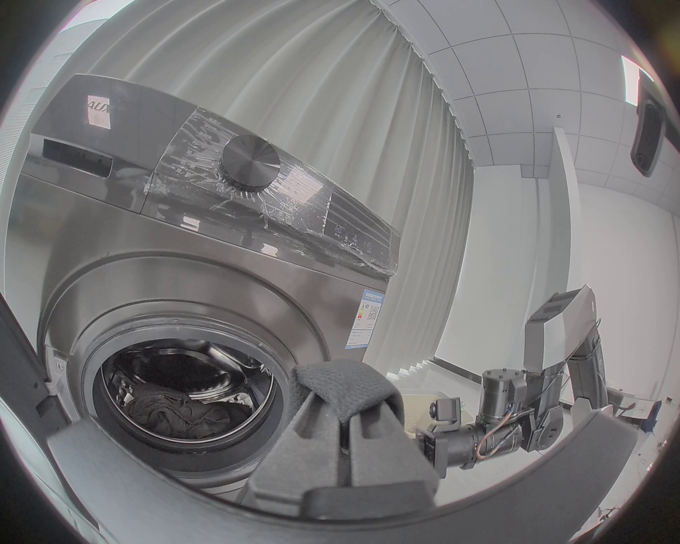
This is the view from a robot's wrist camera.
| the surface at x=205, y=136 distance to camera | 12.7 centimetres |
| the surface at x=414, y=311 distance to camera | 142.9 centimetres |
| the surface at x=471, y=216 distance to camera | 215.2 centimetres |
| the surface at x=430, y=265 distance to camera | 144.5 centimetres |
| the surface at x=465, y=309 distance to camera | 201.9 centimetres |
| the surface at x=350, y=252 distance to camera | 25.5 centimetres |
